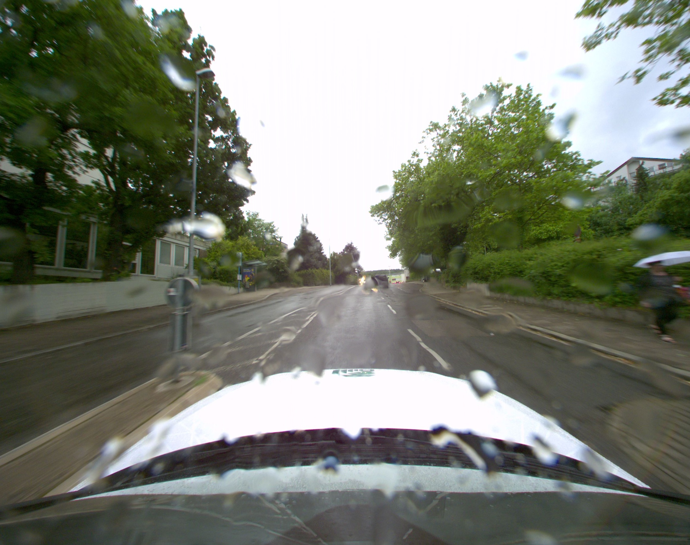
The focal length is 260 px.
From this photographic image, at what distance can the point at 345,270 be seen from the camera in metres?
63.2

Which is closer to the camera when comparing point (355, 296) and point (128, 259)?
point (128, 259)

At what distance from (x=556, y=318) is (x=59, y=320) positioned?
1595cm

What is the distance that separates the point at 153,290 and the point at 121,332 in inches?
283

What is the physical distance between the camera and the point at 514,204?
1403 centimetres

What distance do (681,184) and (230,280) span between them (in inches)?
1684

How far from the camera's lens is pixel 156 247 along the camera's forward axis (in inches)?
793

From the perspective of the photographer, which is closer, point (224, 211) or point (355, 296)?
point (224, 211)

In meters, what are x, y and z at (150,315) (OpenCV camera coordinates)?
(-7.64, 1.70, 9.88)

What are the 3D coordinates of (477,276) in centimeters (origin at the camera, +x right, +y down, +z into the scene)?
(790, 37, 1597)

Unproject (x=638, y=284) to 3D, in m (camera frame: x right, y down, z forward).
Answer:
(5.94, 0.26, 5.31)

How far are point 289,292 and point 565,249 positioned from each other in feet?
68.0

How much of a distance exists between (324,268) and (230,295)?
41205 mm

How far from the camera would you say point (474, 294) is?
15.4 metres

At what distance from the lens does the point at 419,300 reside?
14893 mm

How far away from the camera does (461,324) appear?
7.68 metres

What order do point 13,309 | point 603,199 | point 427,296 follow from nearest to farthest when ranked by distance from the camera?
1. point 13,309
2. point 427,296
3. point 603,199

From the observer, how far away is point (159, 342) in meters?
6.21

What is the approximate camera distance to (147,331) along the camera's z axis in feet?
24.8

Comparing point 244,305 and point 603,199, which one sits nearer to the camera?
point 244,305

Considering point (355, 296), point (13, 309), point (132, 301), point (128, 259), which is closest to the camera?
point (13, 309)

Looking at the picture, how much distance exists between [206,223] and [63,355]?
10363 millimetres

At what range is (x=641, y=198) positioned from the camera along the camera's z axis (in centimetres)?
4789
